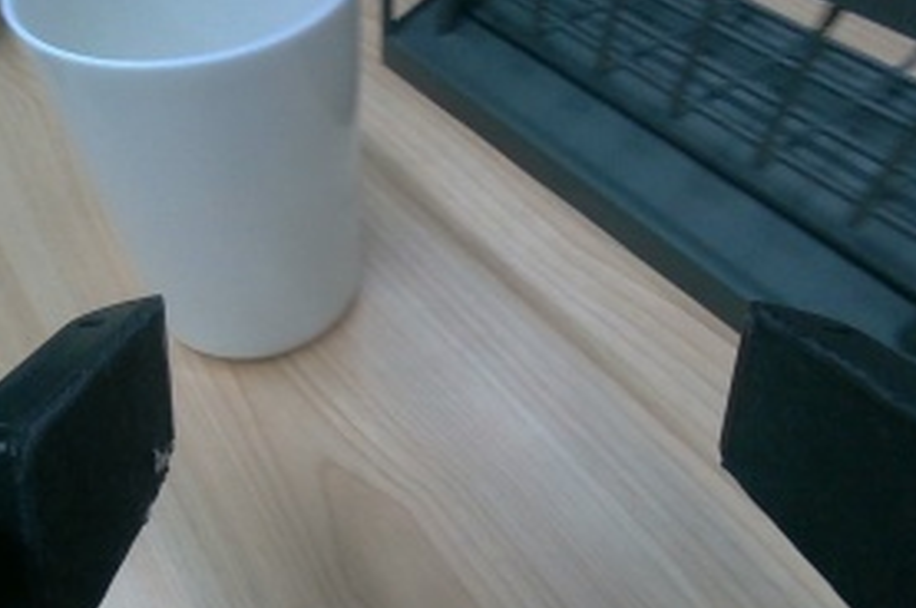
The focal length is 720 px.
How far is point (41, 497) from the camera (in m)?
0.064
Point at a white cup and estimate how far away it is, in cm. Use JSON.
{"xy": [180, 11], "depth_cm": 18.4}
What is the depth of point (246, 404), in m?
0.200
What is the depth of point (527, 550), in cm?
17.4
